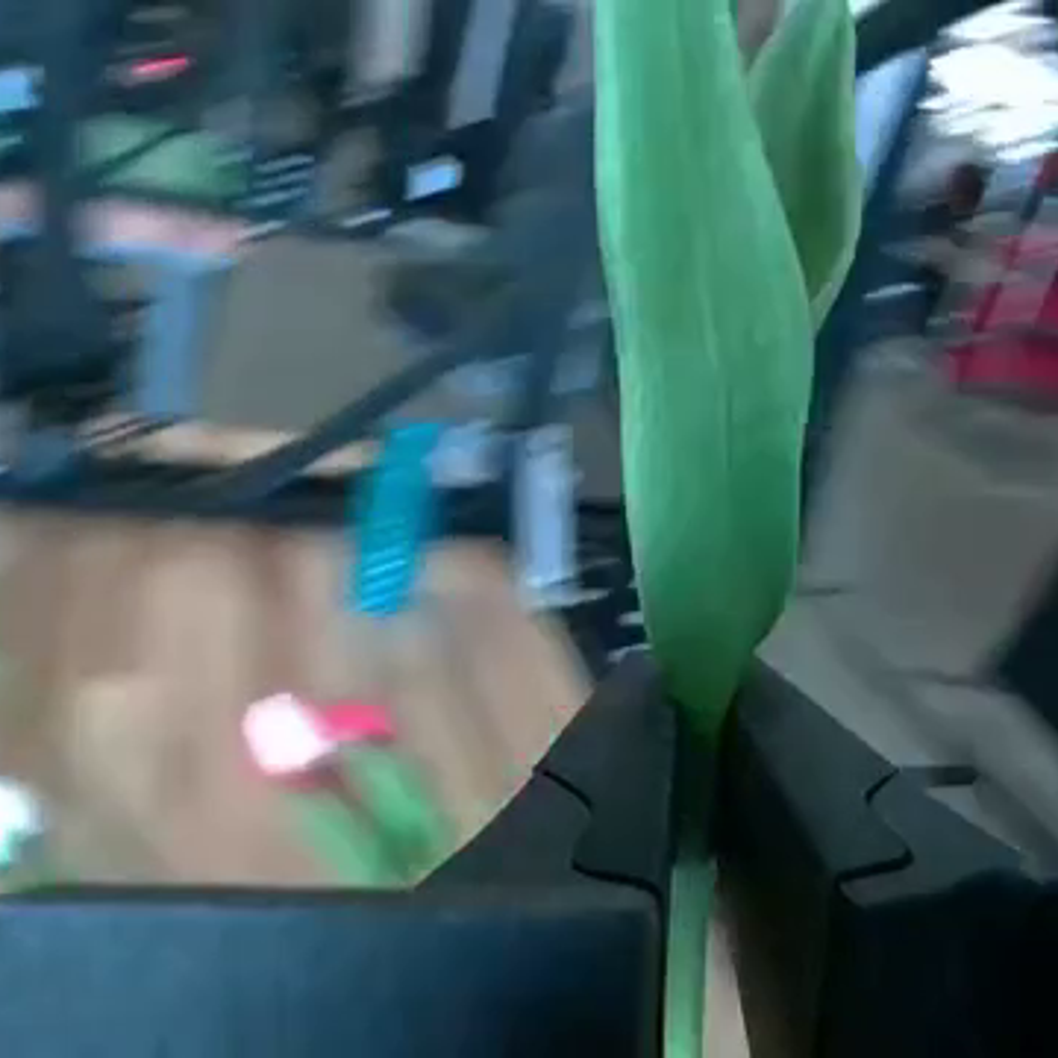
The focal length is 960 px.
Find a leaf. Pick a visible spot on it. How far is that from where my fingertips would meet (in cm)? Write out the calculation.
Where the fingertips would meet: at (690, 703), depth ≈ 11.0 cm
Leaf: at (709, 310), depth ≈ 8.9 cm
Forward = object depth - fingertip depth = 8.9 - 11.0 = -2.1 cm
Right of the fingertips ≈ 0.0 cm
Down from the fingertips ≈ -4.0 cm
Distance = sqrt(forward^2 + right^2 + down^2) = sqrt((-2.1)^2 + 0.0^2 + (-4.0)^2) = 4.5 cm
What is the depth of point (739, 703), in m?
0.090
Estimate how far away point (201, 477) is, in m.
0.766
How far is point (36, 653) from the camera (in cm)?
56.4
